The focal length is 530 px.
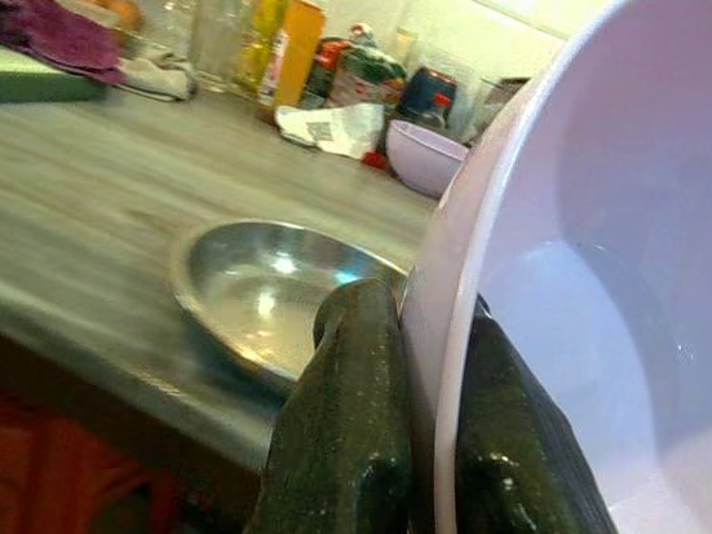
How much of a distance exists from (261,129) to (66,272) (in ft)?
1.472

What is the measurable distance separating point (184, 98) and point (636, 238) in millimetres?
595

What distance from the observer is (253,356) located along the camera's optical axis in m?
0.207

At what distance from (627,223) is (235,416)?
0.156 meters

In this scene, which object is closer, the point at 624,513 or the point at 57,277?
the point at 624,513

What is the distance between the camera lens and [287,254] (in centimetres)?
31.1

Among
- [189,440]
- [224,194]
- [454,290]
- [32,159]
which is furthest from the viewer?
[224,194]

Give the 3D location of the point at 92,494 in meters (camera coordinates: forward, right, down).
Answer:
(0.517, -0.268, 0.231)

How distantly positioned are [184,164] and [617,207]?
37.4 centimetres

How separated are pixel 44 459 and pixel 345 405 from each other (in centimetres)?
53.3

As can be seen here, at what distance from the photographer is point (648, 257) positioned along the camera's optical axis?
140 mm

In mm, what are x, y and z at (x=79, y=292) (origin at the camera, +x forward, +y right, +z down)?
(232, -125, 12)

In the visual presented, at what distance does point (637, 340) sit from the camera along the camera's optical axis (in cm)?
14.4

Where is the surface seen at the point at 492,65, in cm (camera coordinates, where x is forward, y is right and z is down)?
(80.8, 21.0, -31.1)

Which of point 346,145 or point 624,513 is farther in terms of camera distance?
point 346,145

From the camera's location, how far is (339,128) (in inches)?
28.23

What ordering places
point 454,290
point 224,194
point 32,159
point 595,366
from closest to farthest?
point 454,290 < point 595,366 < point 32,159 < point 224,194

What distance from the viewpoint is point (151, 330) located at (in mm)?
228

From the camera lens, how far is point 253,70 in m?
0.748

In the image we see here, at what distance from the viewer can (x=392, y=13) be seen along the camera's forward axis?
2.643ft

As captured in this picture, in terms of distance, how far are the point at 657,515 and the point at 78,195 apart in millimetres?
324

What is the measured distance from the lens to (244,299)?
0.268 meters
